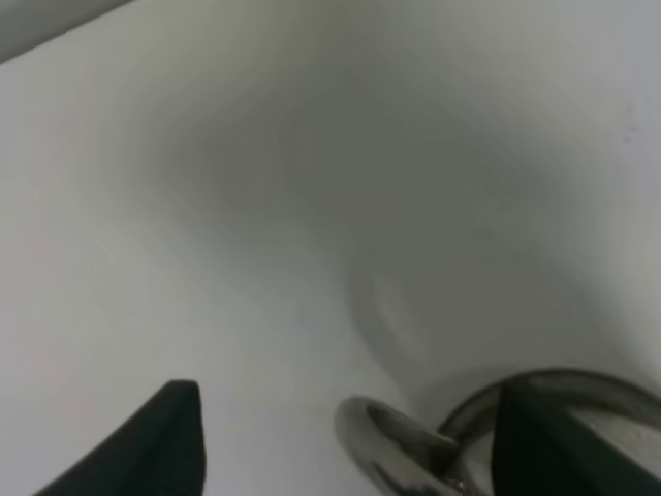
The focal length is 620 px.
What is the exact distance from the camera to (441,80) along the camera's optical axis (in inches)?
9.08

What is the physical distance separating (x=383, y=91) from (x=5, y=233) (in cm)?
16.5

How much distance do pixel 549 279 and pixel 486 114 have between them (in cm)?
6.3

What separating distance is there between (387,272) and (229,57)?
104 millimetres

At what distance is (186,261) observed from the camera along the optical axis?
0.247 meters

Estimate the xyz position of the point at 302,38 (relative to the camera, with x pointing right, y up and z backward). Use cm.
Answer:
(-1.3, 8.1, -24.0)

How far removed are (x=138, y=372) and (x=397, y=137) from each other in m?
0.136

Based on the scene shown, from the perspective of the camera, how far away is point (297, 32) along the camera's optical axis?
24.0cm

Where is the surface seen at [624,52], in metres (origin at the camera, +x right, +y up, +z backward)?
(0.100, 0.070, -0.220)

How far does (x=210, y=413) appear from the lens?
24.3 cm

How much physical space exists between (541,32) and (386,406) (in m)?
0.146

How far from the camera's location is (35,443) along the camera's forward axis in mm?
256

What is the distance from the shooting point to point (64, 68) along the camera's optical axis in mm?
258

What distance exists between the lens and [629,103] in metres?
0.219

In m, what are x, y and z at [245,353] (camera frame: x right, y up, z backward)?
(-0.035, -0.039, -0.241)

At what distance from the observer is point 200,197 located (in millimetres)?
247

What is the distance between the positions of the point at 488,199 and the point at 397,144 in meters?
0.039

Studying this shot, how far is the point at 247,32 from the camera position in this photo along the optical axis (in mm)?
244
